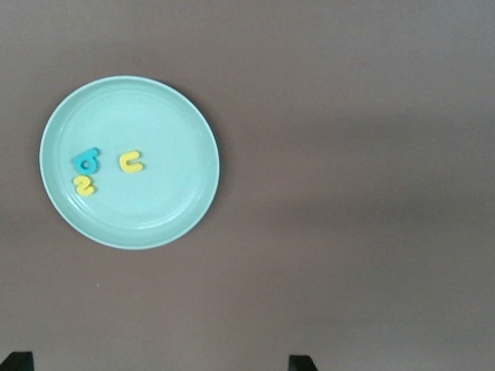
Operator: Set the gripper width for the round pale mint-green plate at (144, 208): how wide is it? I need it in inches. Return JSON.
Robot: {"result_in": 7.8}
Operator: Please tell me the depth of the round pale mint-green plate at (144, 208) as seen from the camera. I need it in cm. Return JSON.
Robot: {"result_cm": 51.8}
